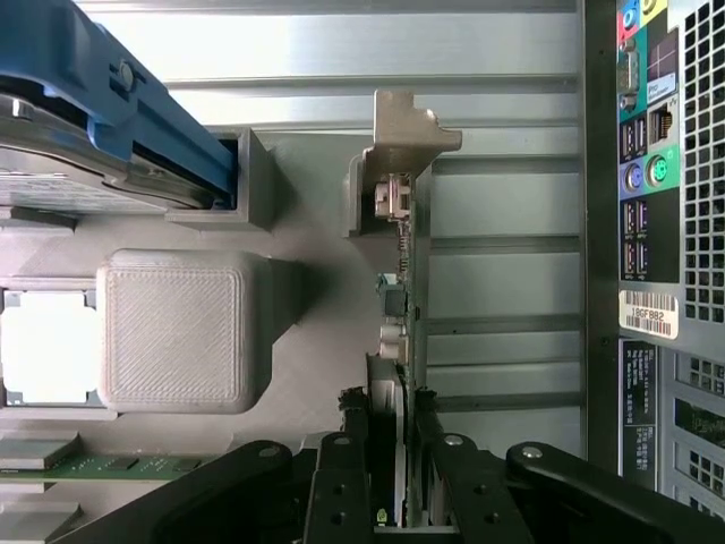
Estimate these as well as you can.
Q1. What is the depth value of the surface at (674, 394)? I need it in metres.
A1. 0.200 metres

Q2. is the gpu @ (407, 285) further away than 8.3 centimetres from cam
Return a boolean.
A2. true

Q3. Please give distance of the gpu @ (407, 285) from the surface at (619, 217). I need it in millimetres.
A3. 119 millimetres

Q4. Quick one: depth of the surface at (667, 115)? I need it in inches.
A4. 6.8 inches

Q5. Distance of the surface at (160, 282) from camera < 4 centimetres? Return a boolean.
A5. false

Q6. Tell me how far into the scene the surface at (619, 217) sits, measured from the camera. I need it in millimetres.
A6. 204 millimetres

